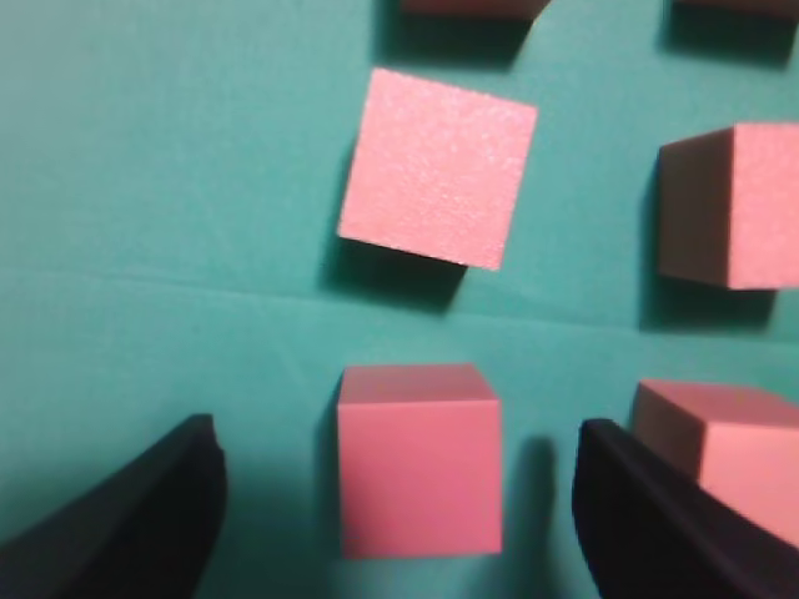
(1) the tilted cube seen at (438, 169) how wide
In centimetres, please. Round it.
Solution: 3 centimetres.
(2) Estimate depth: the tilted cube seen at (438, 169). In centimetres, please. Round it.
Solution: 11 centimetres.
